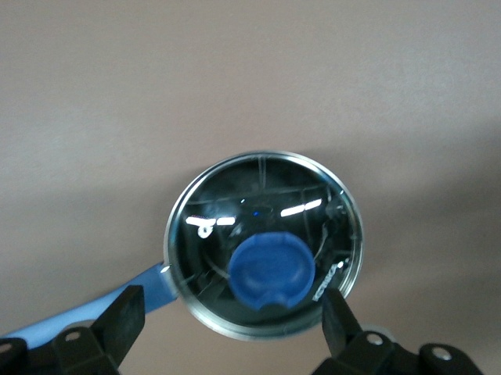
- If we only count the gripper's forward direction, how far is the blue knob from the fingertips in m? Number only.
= 0.050
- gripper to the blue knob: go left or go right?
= right
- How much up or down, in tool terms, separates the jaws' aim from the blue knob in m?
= up by 0.002
